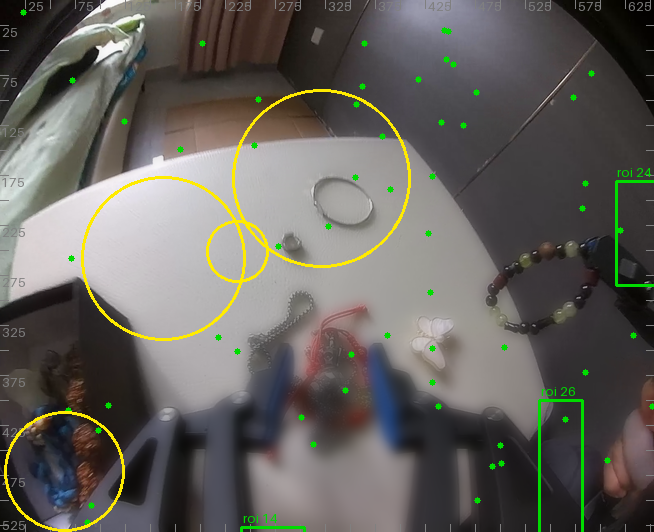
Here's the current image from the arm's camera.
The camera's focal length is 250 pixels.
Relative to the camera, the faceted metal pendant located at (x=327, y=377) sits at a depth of 132 mm.
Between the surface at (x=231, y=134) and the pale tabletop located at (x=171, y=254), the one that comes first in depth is the pale tabletop located at (x=171, y=254).
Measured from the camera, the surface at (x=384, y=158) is 237 mm away.
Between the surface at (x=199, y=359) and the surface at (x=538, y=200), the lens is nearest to the surface at (x=199, y=359).
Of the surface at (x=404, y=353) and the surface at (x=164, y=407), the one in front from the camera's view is the surface at (x=164, y=407).
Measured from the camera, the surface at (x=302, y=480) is 108 mm away.
